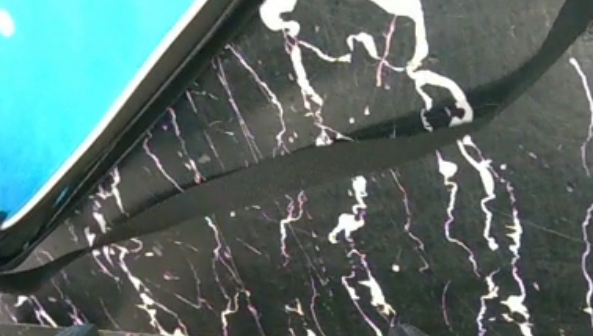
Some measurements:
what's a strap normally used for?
securing or carrying things

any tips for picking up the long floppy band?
pinch it, and avoid snagging or twisting it

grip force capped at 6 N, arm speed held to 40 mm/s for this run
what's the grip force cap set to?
6 N

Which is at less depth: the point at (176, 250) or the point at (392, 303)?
point at (392, 303)

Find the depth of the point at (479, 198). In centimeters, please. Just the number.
27.7

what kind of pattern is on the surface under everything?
white marble-like veins on black

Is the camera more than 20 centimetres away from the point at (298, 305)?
Yes.

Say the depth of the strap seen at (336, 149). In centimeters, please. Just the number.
29.5

